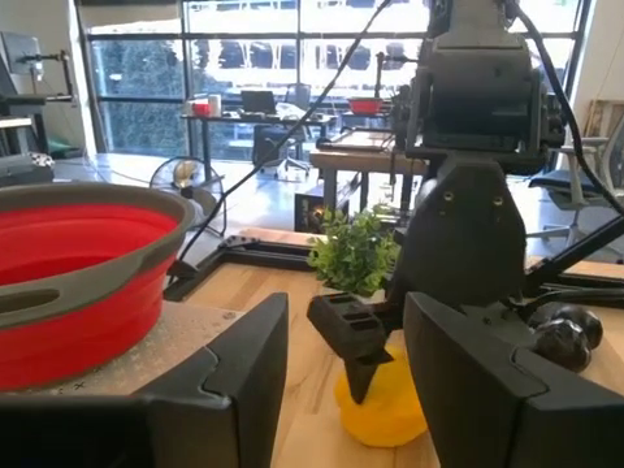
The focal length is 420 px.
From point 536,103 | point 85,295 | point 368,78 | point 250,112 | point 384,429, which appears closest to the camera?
point 85,295

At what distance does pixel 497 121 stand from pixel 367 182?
2.47m

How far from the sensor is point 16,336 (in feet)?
0.65

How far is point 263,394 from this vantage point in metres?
0.07

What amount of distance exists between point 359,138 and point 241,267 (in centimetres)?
162.7

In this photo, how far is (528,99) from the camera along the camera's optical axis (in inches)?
9.99

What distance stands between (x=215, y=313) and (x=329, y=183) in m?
1.76

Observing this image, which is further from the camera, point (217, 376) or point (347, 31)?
point (347, 31)

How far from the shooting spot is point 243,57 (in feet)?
13.99

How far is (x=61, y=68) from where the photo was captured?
401.8 cm

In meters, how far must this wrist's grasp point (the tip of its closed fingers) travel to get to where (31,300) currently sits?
0.15

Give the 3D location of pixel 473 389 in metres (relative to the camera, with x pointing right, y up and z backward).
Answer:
(0.027, -0.026, -0.070)

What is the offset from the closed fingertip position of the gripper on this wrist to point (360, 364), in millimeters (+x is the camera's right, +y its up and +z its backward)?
(23, -72, -185)

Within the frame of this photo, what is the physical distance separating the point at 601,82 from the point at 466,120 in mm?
4119

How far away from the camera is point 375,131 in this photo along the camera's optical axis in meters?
2.37

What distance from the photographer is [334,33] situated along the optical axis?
397.7 cm

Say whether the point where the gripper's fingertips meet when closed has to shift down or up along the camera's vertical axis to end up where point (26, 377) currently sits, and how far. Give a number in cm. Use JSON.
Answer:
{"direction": "down", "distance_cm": 5.6}

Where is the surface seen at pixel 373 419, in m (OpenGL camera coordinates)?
(0.053, -0.160, -0.360)

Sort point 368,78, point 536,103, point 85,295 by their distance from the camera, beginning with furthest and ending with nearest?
point 368,78
point 536,103
point 85,295

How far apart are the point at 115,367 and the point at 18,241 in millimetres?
147

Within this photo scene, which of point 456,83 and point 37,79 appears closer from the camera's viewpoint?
point 456,83

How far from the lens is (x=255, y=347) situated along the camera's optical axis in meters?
0.07

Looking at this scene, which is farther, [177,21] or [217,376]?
[177,21]

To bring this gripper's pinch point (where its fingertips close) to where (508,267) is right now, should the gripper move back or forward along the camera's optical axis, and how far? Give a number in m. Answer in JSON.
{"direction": "forward", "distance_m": 0.110}

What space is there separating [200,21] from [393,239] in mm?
4518

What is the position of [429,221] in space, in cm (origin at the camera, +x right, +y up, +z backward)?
(6.3, 0.7, -22.3)

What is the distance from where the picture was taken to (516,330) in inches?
11.03
